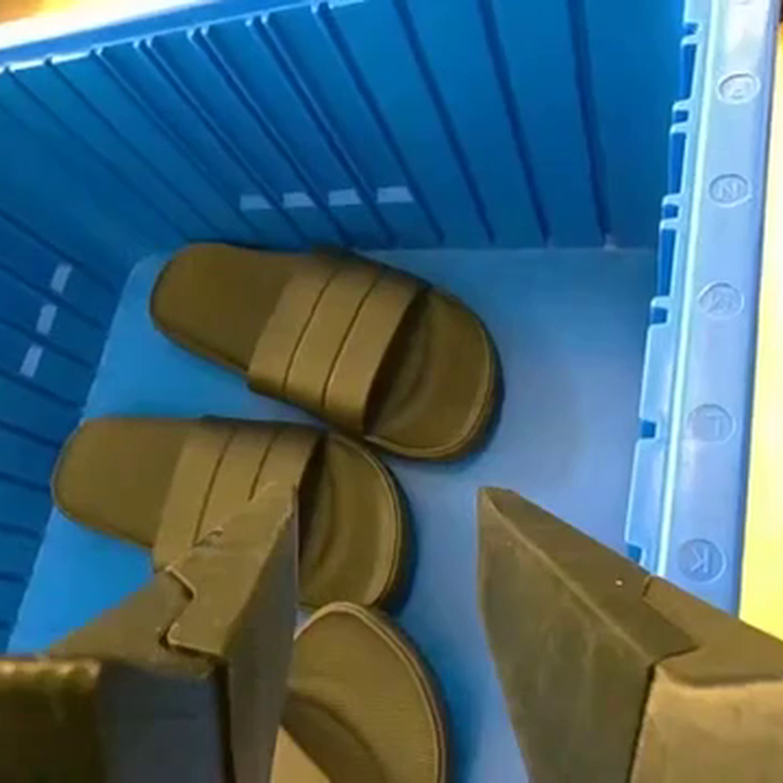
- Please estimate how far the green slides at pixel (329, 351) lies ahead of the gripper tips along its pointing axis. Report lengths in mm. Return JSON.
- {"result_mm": 285}
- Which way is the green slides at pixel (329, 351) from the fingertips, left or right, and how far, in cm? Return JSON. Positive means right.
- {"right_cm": -1.4}
